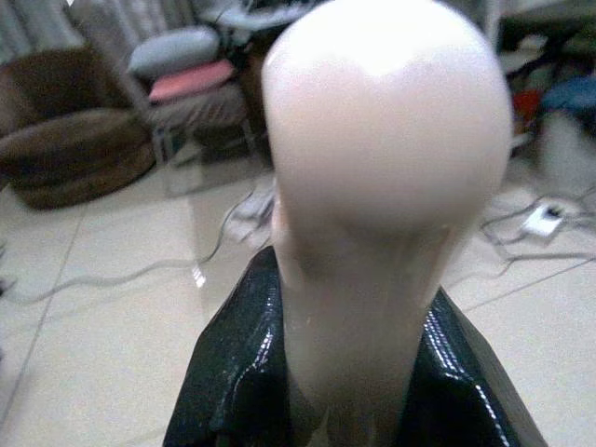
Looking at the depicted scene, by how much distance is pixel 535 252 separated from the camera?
984mm

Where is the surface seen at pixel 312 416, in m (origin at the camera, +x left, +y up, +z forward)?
(-0.002, -0.031, 0.060)

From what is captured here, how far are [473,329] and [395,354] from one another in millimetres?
20

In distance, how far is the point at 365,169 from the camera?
5.1 centimetres

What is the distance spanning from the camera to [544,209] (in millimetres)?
1067

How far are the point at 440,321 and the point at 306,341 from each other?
23 millimetres

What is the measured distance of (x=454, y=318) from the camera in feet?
0.209

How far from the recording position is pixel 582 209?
1.081 meters

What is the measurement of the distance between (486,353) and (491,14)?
1.206m

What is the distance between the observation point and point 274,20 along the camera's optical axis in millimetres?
869

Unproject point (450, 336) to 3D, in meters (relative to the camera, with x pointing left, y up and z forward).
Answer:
(-0.024, -0.018, 0.060)

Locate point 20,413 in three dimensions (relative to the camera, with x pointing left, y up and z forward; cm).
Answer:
(65.3, -44.3, 88.2)

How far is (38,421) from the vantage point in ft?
2.813

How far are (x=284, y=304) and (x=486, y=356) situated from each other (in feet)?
0.108

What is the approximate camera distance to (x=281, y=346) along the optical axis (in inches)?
2.29

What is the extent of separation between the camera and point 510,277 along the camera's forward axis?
3.082 ft
